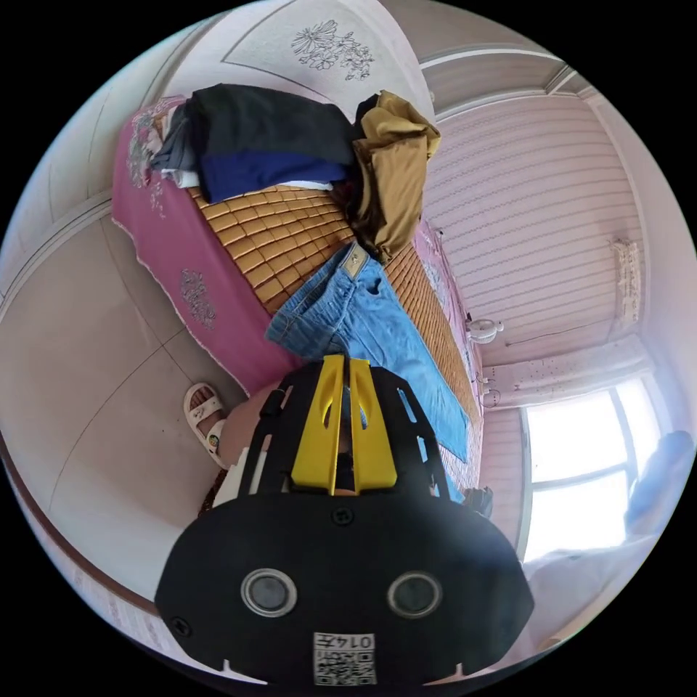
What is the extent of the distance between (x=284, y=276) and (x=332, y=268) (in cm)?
9.9

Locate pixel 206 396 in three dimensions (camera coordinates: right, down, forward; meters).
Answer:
(-0.450, 0.126, 0.538)

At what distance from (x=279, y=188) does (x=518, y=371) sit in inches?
116.26

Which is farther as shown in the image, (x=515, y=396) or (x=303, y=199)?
(x=515, y=396)

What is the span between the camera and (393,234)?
0.470m

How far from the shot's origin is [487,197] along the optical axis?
1284 mm

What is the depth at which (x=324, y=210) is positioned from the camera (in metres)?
0.392

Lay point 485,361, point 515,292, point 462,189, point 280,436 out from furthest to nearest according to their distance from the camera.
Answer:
point 485,361
point 515,292
point 462,189
point 280,436

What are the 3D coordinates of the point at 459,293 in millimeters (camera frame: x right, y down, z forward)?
(1095, -620, 1813)

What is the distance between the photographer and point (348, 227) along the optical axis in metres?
0.443

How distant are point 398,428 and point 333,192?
1.825 ft

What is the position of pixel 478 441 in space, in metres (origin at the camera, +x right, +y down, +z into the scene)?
(0.971, 0.647, 1.294)

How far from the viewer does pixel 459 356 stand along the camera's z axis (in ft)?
3.780

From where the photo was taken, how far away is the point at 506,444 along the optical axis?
168.3 cm

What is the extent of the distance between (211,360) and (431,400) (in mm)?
761

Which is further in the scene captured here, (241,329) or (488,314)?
(488,314)

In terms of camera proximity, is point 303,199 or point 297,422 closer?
point 297,422

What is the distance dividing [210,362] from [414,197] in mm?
807

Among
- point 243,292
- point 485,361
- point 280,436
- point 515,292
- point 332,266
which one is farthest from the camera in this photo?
point 485,361

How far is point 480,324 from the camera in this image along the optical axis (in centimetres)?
152.5

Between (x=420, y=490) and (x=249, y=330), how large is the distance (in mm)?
305

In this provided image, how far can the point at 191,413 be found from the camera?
0.493m

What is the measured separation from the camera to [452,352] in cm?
101.9
